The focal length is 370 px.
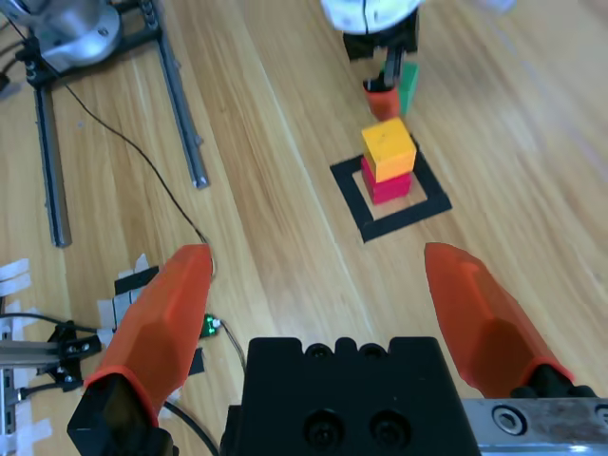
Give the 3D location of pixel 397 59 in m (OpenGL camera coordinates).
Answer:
(0.089, 0.167, -0.350)

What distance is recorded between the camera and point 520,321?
9.8 cm

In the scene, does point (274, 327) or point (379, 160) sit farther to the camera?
point (274, 327)

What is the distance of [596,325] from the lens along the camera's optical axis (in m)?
0.340

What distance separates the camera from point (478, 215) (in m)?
0.389

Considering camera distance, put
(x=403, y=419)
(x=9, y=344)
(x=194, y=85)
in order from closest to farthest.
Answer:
1. (x=403, y=419)
2. (x=9, y=344)
3. (x=194, y=85)

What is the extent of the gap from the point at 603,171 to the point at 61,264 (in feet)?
2.035

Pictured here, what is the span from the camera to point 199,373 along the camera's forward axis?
38.4cm

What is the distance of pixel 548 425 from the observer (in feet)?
0.235

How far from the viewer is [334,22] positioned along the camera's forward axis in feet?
1.027

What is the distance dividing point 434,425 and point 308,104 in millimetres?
448

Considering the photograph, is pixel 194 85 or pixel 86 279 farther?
pixel 194 85

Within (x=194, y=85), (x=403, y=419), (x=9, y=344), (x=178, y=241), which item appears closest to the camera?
(x=403, y=419)

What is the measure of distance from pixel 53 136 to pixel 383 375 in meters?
0.590

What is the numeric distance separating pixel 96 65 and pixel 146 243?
309 mm

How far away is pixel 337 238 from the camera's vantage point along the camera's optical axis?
40.6cm

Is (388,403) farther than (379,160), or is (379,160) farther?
(379,160)

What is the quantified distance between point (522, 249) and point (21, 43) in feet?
2.506

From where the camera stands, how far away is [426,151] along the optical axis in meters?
0.422

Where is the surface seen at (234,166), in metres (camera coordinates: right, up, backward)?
(-0.085, 0.085, -0.455)

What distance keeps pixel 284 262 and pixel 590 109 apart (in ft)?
1.236

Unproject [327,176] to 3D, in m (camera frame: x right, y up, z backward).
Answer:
(0.027, 0.069, -0.432)

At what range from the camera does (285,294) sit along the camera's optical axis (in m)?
0.396
